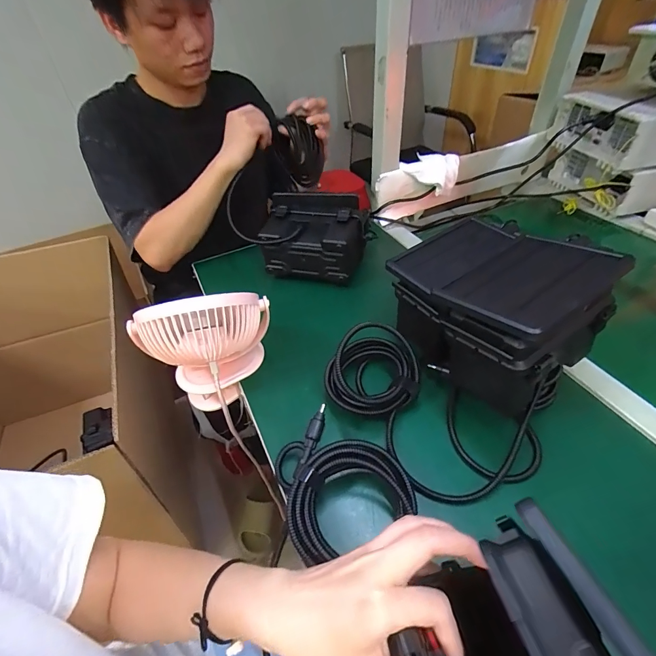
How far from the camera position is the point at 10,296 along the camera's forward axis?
84.7 centimetres

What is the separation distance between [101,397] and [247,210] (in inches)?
28.82

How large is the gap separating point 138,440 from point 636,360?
1039 mm

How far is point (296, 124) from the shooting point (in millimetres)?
659

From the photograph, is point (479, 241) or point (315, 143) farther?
point (315, 143)

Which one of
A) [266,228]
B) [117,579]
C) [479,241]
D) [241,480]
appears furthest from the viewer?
[241,480]

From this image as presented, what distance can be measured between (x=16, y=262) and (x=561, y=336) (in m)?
1.047

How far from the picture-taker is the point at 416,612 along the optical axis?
0.750 feet

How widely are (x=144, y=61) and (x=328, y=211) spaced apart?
17.11 inches

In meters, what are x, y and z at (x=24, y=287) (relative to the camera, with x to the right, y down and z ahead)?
(-0.707, -0.094, 0.849)

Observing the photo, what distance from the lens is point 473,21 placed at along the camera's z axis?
73.2 centimetres

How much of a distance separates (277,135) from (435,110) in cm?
152.4

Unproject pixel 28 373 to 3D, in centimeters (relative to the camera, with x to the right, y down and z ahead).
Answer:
(-79.5, 12.1, 96.7)

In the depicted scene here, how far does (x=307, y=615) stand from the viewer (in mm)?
244

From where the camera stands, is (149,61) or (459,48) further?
(459,48)

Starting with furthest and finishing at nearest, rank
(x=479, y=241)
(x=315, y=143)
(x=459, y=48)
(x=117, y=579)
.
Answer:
(x=459, y=48), (x=315, y=143), (x=479, y=241), (x=117, y=579)

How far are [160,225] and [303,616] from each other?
64.2 cm

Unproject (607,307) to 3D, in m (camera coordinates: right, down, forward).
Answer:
(0.299, -0.022, 0.390)

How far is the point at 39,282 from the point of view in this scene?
854 millimetres

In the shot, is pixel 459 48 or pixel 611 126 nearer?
pixel 611 126

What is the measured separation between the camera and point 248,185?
33.07 inches

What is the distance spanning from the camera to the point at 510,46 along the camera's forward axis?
1.642 meters

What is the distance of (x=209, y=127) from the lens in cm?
79.3
